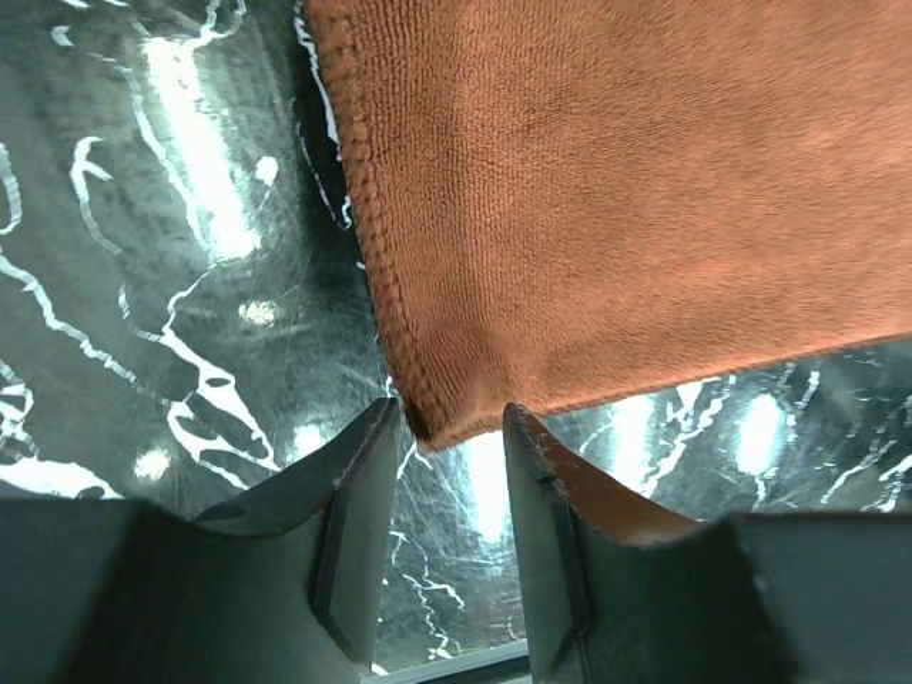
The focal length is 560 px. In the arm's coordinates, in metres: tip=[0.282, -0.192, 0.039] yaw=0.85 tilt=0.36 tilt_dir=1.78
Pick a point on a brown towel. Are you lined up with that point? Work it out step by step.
Brown towel: pixel (619, 198)
Going straight down, the gripper lands at: (448, 410)
Gap right in the picture ≈ 0.045 m
Gap up in the picture ≈ 0.053 m
Picture right, in the arm's axes = (cos(yaw), sin(yaw)) = (cos(0.85), sin(0.85)) = (0.660, 0.751)
Picture up, in the arm's axes = (-sin(yaw), cos(yaw)) = (-0.751, 0.660)
Move = gap right × picture right + gap up × picture up = 0.045 × (0.660, 0.751) + 0.053 × (-0.751, 0.660) = (-0.010, 0.069) m
New position = tip + move = (0.282, -0.192) + (-0.010, 0.069) = (0.272, -0.123) m
Length of the move = √((-0.010)² + 0.069²) = 0.070 m
Lined up (within 0.02 m)? 0.070 ≥ 0.02, so no
